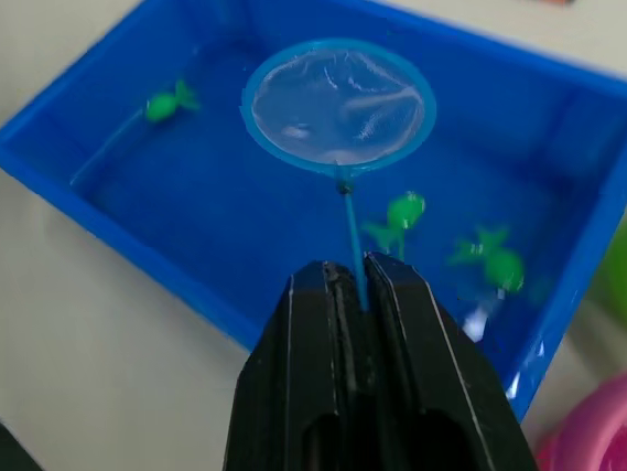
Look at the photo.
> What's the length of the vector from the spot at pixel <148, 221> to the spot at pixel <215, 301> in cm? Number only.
11.9
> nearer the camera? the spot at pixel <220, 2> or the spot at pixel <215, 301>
spot at pixel <215, 301>
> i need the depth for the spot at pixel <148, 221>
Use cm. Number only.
27.9
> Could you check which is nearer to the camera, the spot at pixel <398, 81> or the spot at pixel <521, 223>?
spot at pixel <398, 81>
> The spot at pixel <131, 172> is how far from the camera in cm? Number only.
29.7
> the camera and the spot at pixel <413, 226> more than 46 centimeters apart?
no
